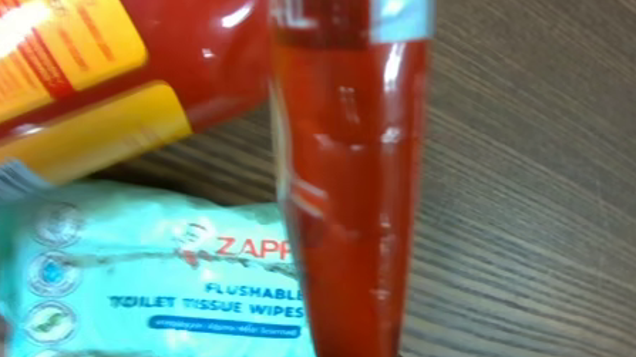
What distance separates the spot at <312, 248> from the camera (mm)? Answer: About 60 millimetres from the camera.
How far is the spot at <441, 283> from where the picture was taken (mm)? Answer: It's roughly 200 millimetres from the lens.
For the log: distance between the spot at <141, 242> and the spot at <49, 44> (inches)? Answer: approx 2.5 inches
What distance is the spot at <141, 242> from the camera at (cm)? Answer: The camera is 14.7 centimetres from the spot at <141, 242>.
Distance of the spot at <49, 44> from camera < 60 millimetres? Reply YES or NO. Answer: NO
